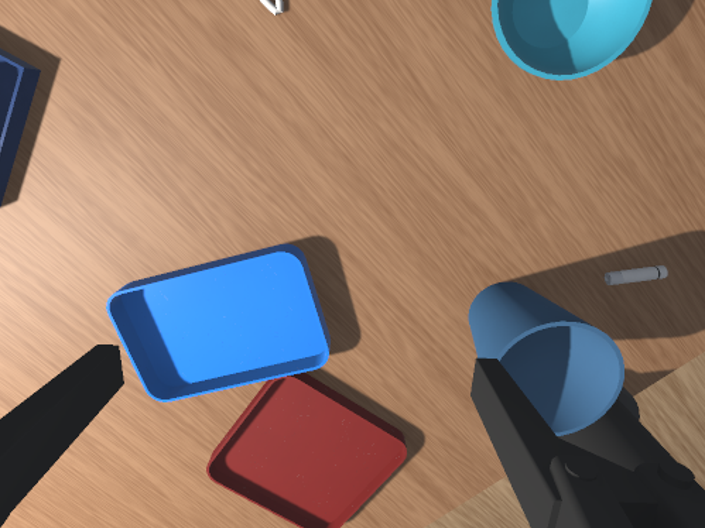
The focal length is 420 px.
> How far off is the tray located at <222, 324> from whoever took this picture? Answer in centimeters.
36.4 centimeters
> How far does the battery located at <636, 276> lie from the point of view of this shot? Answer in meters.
0.340 meters
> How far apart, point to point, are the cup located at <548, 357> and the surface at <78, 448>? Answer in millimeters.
440 millimeters
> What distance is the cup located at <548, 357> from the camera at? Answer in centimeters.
33.4 centimeters
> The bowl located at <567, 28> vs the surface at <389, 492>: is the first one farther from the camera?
Nope
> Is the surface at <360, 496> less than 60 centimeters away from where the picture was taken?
Yep
